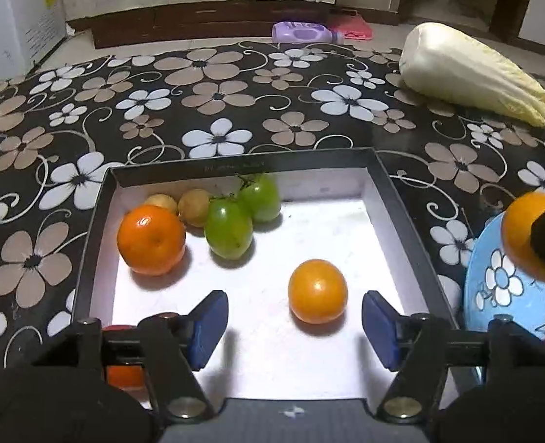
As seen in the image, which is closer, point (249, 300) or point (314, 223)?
point (249, 300)

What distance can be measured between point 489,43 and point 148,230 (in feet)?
8.627

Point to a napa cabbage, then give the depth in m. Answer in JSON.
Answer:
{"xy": [473, 74], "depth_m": 0.318}

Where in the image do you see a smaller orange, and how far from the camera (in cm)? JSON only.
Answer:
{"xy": [317, 292], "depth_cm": 16.6}

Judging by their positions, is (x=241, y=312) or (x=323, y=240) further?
(x=323, y=240)

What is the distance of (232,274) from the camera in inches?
8.32

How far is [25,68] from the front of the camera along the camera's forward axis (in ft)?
4.286

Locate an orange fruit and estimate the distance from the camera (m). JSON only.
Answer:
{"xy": [124, 375], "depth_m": 0.145}

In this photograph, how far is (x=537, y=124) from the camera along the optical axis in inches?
13.41

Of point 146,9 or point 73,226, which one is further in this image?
point 146,9

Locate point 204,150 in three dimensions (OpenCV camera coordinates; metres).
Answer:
(-0.056, -0.057, 0.291)

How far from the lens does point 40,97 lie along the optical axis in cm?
35.7

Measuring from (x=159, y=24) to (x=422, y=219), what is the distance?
1648 millimetres

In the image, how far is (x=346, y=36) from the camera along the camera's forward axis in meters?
1.590

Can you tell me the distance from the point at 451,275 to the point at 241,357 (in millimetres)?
143

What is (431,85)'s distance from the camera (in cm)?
34.1

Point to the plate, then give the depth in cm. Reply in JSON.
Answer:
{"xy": [488, 267], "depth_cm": 20.0}

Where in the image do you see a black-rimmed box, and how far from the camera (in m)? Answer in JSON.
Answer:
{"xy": [94, 224], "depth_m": 0.185}

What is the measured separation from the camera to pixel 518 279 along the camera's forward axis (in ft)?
0.672

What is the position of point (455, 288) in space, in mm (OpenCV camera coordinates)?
(116, 44, 211)

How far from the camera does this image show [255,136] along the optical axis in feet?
1.003

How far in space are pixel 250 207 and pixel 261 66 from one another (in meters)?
0.247

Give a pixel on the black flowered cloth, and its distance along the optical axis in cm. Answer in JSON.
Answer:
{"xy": [247, 102], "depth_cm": 34.3}
